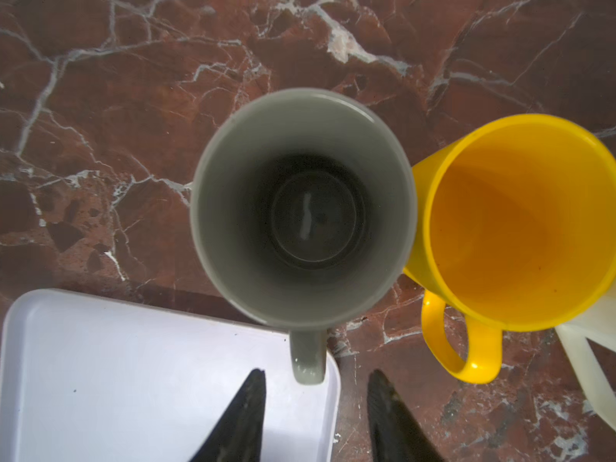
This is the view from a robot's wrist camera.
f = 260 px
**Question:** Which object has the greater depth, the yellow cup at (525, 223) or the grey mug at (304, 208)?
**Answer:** the grey mug

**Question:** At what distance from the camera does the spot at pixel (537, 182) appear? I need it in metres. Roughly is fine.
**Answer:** 0.13 m

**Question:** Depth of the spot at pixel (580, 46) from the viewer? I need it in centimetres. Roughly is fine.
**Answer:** 19 cm

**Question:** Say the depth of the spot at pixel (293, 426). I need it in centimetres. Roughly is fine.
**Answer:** 21 cm

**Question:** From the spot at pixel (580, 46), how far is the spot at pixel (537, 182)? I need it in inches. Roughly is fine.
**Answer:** 6 in

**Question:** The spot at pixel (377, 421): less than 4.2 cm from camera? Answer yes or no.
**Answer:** no

